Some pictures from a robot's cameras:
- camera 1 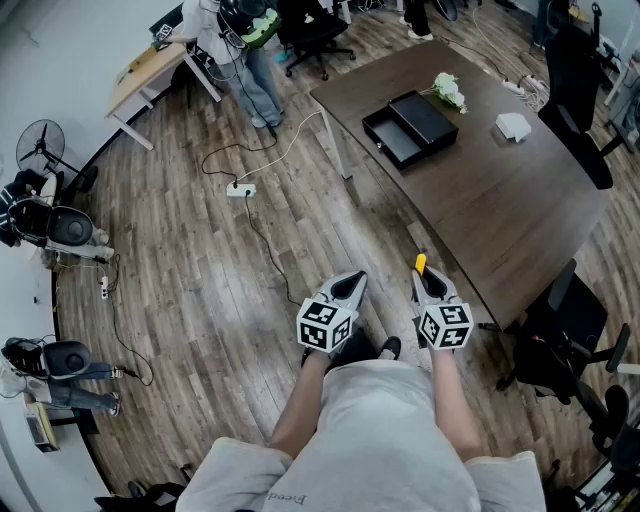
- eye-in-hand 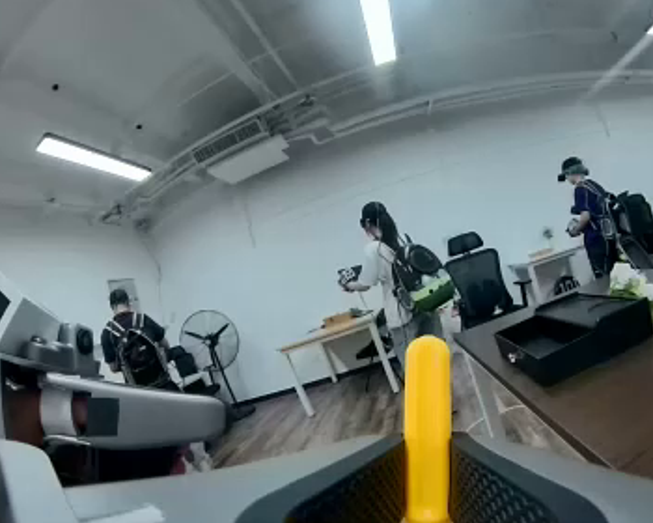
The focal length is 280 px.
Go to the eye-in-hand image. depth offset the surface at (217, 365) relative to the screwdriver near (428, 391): 3.70 m
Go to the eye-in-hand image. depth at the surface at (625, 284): 0.40 m
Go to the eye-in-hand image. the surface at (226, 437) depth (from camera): 2.91 m
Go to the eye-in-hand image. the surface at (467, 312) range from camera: 2.10 m
